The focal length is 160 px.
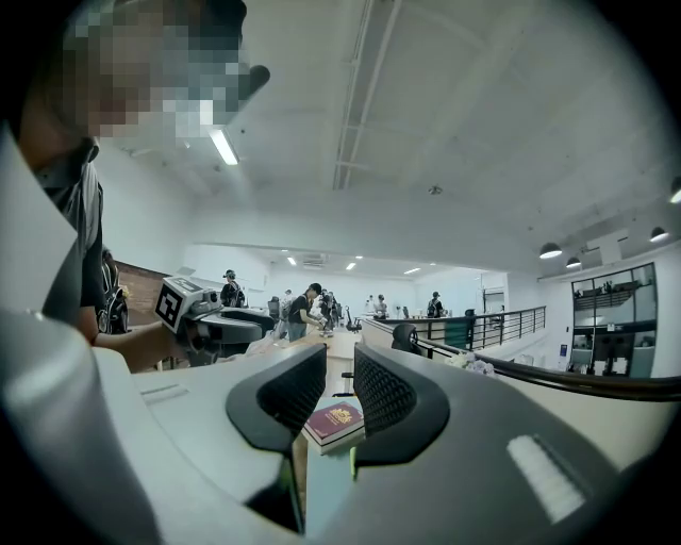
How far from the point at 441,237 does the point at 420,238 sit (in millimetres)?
503

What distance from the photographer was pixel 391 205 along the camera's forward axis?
291.9 cm

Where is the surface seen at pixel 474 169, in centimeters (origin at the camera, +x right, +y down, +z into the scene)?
(234.0, -168.4, 211.4)

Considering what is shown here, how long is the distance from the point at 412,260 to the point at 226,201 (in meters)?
3.780

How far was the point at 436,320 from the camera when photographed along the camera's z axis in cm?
284.5

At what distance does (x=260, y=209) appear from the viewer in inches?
103.71

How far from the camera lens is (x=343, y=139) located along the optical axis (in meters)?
1.860

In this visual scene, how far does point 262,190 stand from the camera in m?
2.694

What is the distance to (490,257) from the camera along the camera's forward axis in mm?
3049

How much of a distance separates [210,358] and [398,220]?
3.147 meters

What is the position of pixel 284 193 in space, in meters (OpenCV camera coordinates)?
(-1.072, -1.321, 2.730)

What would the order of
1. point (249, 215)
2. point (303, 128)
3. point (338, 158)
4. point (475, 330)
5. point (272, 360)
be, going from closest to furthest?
1. point (272, 360)
2. point (303, 128)
3. point (338, 158)
4. point (249, 215)
5. point (475, 330)

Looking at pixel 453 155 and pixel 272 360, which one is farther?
pixel 453 155

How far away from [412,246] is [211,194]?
4.140 metres

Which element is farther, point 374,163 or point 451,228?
point 451,228

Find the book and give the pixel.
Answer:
[335, 418]

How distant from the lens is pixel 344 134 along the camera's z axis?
1773 mm

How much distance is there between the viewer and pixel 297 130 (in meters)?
1.748
